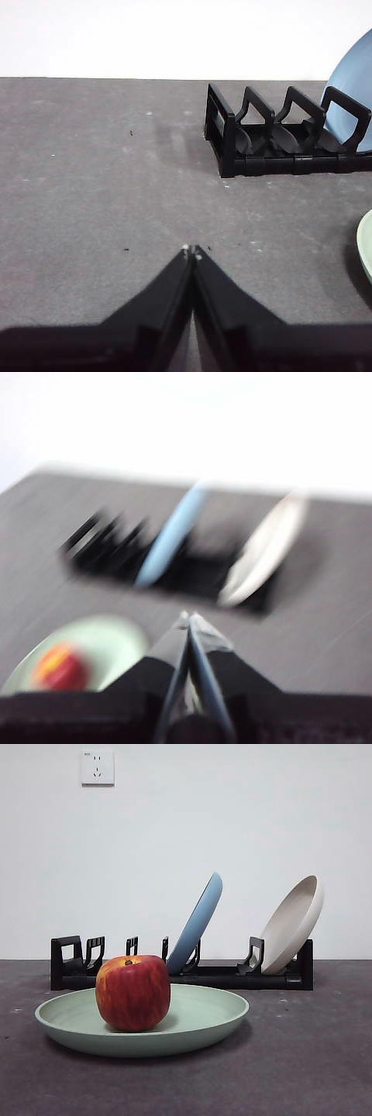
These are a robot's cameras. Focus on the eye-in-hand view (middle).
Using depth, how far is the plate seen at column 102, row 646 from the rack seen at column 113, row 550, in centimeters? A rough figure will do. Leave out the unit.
21
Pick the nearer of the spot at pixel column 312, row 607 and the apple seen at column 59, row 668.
apple seen at column 59, row 668
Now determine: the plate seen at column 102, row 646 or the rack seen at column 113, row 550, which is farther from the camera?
rack
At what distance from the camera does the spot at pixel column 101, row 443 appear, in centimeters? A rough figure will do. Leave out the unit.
97
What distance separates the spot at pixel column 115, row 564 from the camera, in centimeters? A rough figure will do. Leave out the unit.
69
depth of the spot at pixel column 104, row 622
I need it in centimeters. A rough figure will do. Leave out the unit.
60
